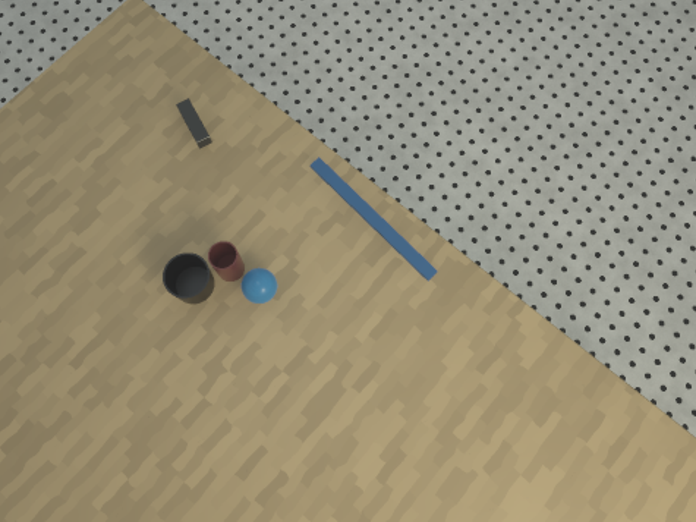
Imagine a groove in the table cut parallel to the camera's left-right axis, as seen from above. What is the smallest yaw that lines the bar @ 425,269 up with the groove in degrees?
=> about 46°
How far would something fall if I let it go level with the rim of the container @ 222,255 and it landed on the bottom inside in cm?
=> about 5 cm
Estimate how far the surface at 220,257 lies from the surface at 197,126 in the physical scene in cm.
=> about 18 cm
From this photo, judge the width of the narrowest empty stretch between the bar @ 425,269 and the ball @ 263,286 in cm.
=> about 13 cm
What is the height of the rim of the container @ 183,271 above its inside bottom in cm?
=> about 4 cm
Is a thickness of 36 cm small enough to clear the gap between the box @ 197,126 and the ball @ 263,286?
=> no
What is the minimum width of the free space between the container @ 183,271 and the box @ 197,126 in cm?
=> about 16 cm
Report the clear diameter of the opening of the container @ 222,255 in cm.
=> about 3 cm
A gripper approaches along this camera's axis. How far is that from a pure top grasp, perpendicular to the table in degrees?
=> about 16°
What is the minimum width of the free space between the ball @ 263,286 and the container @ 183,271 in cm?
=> about 4 cm
